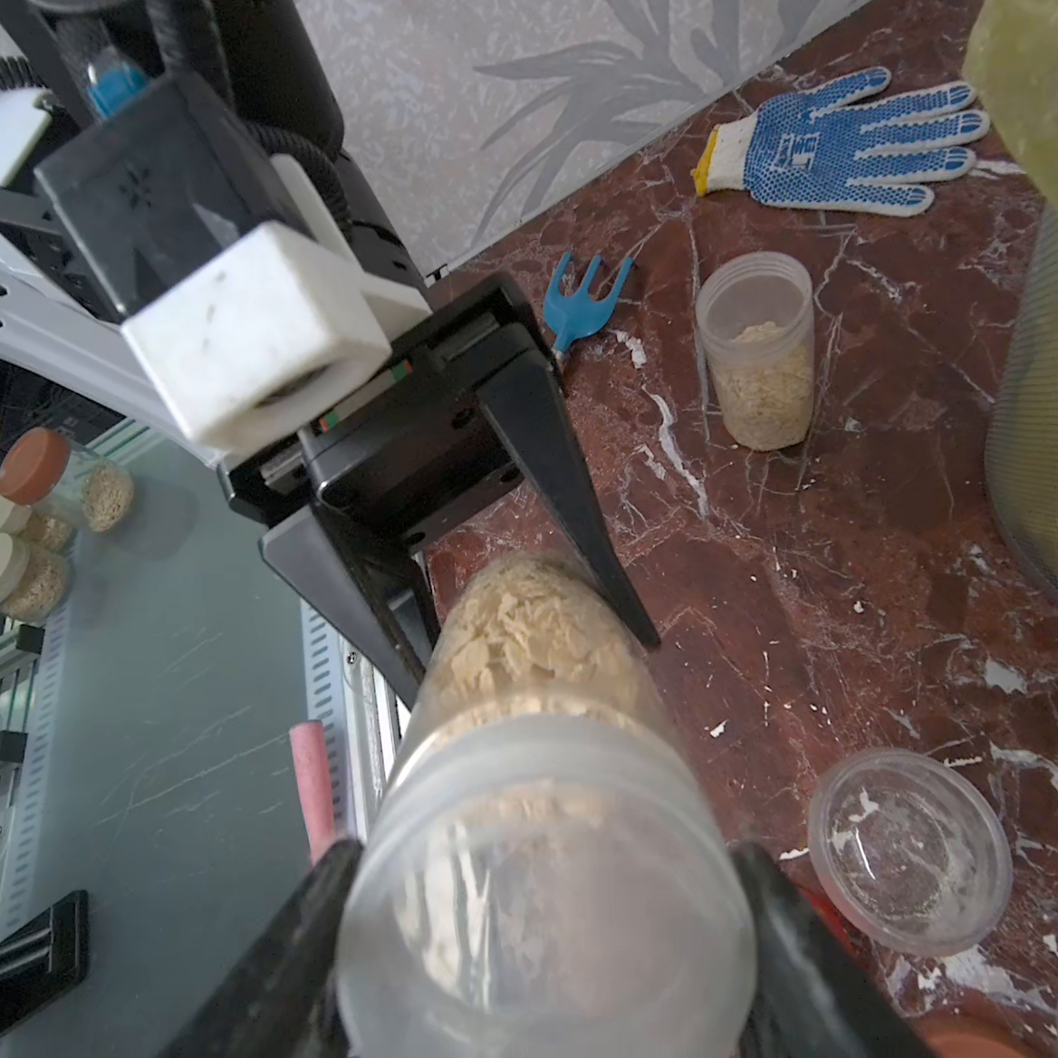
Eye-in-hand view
### At what distance from the camera does the small blue fork appear in centimetres? A rough figure will do.
55

### camera to the dotted glove at (813, 154) distance pls
Use centimetres. A rough figure will do.
53

### What's the z-distance of the jar at (753, 301) from the camera in centimetres? A rough figure will do.
37

### Find the real distance, not the image one, between the jar at (753, 301) and the small blue fork at (578, 316). Use centimetres. A rough figure will do.
21

### Can I get the width of the jar at (753, 301) in centimetres? A rough figure will do.
6

### Measure longest side of the jar at (753, 301). Use centimetres. A rough figure will do.
12

